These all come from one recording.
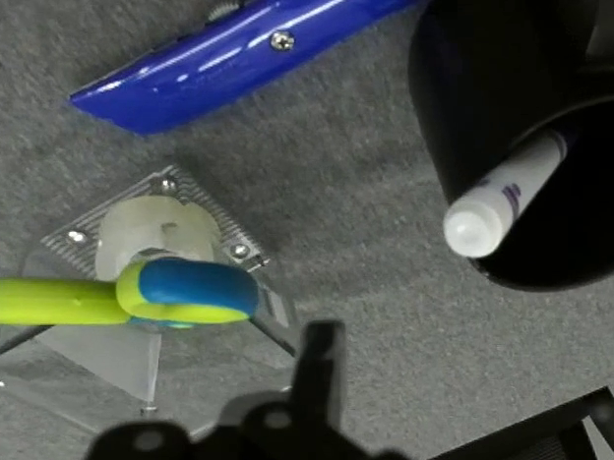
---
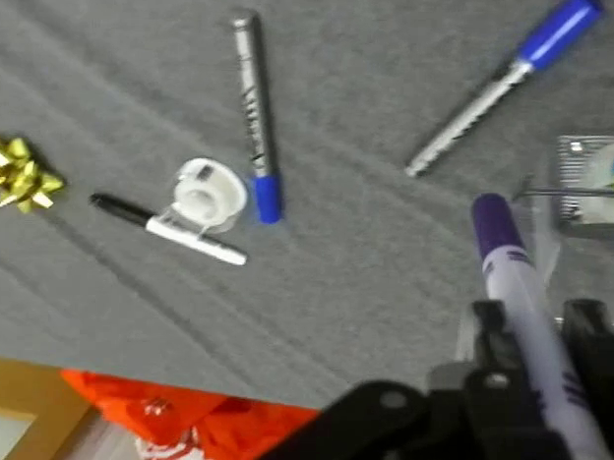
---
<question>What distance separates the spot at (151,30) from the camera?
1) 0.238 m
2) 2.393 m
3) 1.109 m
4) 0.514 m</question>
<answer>4)</answer>
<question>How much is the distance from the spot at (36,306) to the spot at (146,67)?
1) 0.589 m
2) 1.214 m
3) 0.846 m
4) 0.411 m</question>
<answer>4)</answer>
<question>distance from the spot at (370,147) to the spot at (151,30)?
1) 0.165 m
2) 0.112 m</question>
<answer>1)</answer>
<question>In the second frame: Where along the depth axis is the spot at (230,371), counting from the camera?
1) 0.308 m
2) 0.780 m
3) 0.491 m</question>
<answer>2)</answer>
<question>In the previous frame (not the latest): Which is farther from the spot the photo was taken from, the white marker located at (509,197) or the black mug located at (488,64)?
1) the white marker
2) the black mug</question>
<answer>2)</answer>
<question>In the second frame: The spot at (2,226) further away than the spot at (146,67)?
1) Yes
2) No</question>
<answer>1)</answer>
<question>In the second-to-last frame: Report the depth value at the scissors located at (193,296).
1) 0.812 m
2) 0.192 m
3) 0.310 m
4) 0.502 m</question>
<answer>2)</answer>
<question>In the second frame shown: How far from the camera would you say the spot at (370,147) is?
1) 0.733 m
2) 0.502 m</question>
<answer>2)</answer>
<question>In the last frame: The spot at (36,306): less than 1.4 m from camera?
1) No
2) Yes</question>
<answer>2)</answer>
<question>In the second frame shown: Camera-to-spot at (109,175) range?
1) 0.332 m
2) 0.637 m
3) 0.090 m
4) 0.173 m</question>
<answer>2)</answer>
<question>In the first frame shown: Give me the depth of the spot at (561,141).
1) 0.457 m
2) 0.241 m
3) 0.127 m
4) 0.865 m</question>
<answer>2)</answer>
